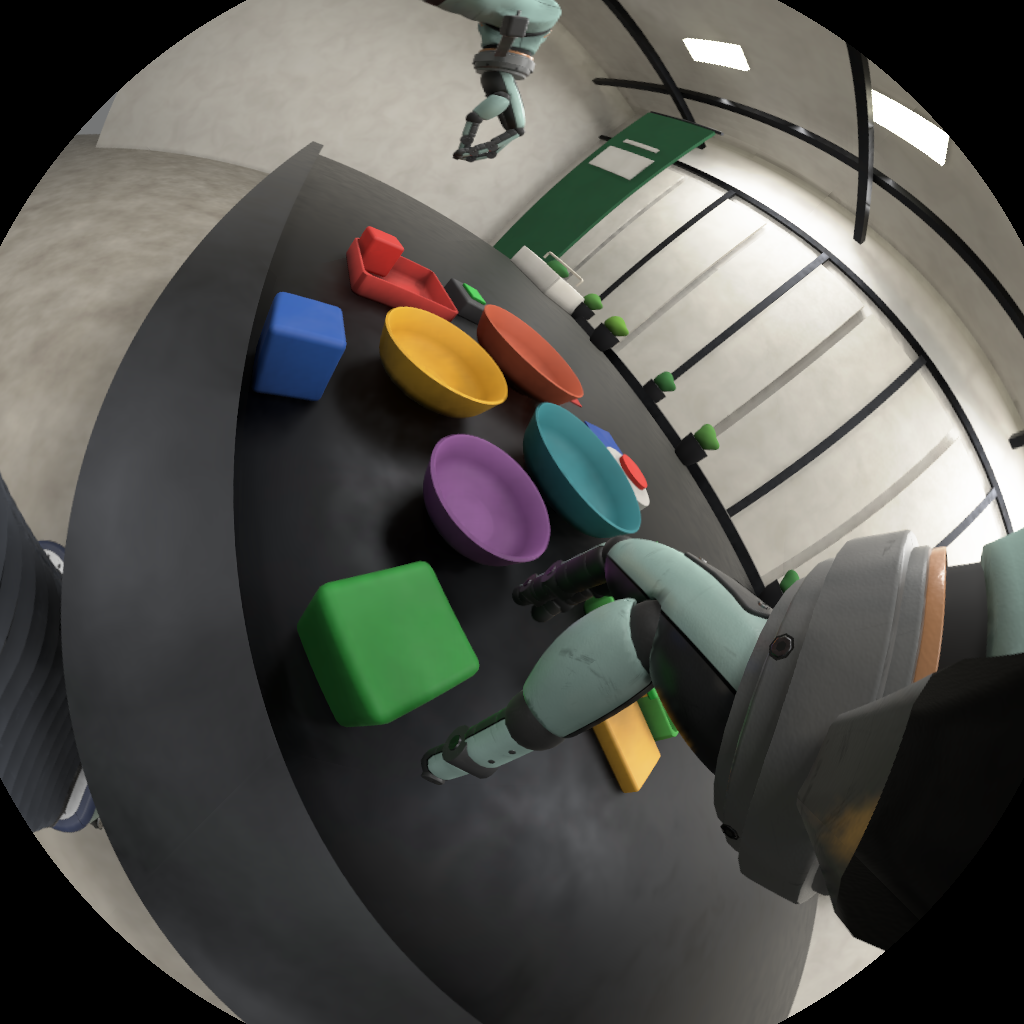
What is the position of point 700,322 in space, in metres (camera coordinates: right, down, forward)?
(1.830, -1.840, 2.683)

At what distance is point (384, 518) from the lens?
0.191 meters

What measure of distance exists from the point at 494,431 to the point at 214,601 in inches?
11.64

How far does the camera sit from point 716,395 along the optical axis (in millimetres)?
2653

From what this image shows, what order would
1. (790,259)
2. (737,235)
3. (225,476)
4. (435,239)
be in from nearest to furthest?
(225,476), (435,239), (790,259), (737,235)

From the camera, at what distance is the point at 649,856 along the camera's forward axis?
0.516 ft

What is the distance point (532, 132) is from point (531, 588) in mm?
6322

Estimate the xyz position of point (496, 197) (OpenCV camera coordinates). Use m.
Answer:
(-0.246, -4.989, 3.919)

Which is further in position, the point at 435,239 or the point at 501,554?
the point at 435,239

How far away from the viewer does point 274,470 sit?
0.503ft

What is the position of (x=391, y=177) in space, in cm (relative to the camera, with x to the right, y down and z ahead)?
(-168.7, -468.3, 304.0)

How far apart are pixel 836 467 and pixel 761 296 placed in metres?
1.723

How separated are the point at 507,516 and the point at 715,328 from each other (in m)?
3.505

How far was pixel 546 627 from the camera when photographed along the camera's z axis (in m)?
0.234

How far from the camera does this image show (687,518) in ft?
2.596

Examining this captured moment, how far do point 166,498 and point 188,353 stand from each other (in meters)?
0.074

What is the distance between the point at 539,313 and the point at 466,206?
5112 millimetres

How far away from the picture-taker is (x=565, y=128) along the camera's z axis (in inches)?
115.00

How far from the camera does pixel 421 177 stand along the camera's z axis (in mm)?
3212

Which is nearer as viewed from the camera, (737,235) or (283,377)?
(283,377)

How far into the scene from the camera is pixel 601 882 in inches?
4.94

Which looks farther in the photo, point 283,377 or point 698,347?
point 698,347

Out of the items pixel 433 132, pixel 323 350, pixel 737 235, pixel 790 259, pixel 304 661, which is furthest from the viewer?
pixel 433 132
